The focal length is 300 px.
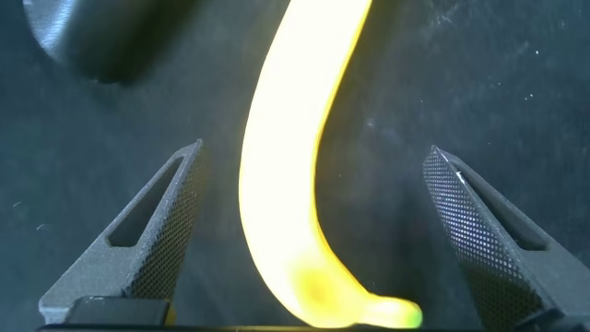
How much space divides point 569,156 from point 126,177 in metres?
0.217

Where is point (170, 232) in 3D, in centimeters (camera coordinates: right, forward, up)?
(-3.5, 8.4, -1.8)

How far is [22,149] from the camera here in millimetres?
161

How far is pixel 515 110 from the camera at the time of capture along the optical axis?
0.451 feet

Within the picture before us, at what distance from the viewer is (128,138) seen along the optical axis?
154 millimetres

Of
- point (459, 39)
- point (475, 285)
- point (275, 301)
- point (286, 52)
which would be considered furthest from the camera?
point (275, 301)

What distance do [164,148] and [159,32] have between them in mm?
56

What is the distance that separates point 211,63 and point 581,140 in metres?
0.178

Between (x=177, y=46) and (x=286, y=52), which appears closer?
(x=286, y=52)

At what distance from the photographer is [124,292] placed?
6.3cm

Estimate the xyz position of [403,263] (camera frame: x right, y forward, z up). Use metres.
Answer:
(0.055, 0.150, -0.047)

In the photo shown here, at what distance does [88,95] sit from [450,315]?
217 millimetres

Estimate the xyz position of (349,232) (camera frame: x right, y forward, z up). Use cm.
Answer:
(2.9, 15.0, -3.2)

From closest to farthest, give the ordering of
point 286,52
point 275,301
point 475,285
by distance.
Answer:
point 475,285
point 286,52
point 275,301

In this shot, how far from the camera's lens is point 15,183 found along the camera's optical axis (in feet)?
0.537

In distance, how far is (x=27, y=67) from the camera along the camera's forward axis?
0.156m

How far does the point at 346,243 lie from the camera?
151 millimetres

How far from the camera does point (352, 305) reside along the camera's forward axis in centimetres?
11.8

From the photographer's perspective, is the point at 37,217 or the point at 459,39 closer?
the point at 459,39

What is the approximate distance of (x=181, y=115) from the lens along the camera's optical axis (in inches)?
5.93

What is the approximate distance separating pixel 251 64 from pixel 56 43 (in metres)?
0.078

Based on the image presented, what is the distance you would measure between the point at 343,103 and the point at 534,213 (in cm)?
10.6
